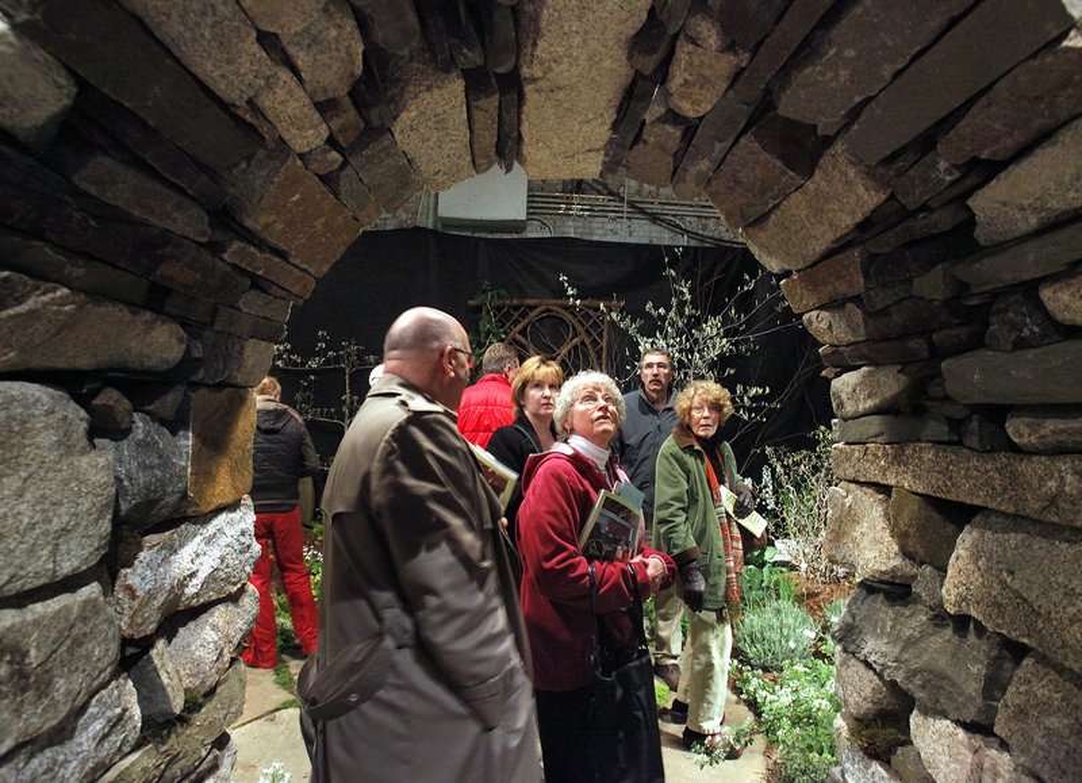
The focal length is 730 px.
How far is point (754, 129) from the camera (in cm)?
218.1
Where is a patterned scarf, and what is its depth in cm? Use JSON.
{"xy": [728, 542], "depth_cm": 344.1}
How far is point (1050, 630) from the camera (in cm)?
182.5
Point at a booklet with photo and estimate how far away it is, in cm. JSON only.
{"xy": [613, 528], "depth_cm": 252.7}
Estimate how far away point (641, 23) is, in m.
2.019
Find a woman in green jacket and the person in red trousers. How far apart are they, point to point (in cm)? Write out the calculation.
Woman in green jacket: at (702, 551), depth ~ 331.5 cm
Person in red trousers: at (279, 525), depth ~ 407.2 cm
Difference across the image ~ 218.9 cm
Depth difference = 407.2 - 331.5 = 75.7 cm
Straight-line distance = sqrt(difference across the image**2 + depth difference**2) = sqrt(218.9**2 + 75.7**2) = 231.6 cm
